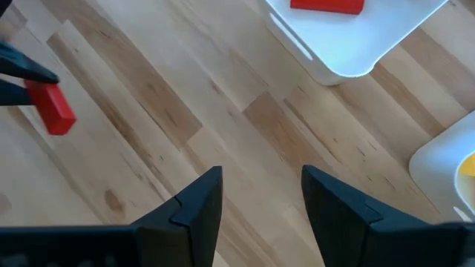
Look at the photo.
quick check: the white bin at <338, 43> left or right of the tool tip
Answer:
Right!
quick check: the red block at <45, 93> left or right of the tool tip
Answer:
Left!
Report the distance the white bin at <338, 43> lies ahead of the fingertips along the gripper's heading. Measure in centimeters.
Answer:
19.3cm along the approach axis.
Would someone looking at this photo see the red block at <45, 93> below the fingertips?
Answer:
No.
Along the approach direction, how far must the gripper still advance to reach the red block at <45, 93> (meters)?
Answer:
About 0.138m, forward only.
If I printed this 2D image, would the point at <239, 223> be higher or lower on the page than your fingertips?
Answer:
In the 2D image, the point at <239, 223> appears lower than the fingertips.
